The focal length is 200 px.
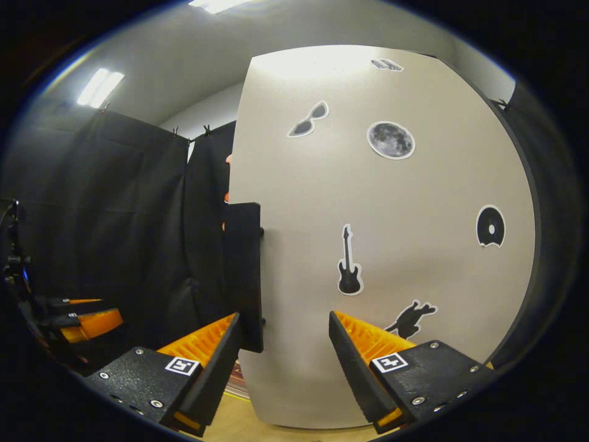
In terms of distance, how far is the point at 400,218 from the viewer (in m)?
0.134

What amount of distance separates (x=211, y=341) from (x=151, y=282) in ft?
3.039

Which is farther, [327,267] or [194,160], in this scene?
[194,160]

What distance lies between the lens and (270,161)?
18.7 centimetres

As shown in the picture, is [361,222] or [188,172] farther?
[188,172]

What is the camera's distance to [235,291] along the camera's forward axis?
13.6 centimetres

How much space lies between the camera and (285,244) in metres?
0.165

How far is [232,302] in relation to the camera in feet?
0.443

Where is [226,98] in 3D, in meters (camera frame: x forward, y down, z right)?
(1.521, -1.389, -0.654)

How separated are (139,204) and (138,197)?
0.124 ft

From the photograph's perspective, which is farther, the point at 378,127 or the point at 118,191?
the point at 118,191

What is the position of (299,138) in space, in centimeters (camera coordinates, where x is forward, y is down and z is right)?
(18.0, -9.3, 0.6)

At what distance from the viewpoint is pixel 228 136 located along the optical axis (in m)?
0.847

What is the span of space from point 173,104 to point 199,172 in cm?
169.4

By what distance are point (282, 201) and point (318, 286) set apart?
0.288ft

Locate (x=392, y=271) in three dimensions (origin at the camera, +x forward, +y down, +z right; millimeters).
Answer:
(129, 42, 73)

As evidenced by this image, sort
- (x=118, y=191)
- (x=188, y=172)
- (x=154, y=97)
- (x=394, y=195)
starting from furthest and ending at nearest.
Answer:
(x=154, y=97) > (x=188, y=172) > (x=118, y=191) > (x=394, y=195)

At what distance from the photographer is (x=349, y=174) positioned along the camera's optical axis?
6.13 inches

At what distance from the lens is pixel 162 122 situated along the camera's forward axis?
1.767 metres

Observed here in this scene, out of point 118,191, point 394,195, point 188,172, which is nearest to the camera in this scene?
point 394,195

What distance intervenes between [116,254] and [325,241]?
38.00 inches

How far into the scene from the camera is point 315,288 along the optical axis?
0.149 m

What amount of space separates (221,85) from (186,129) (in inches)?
27.09
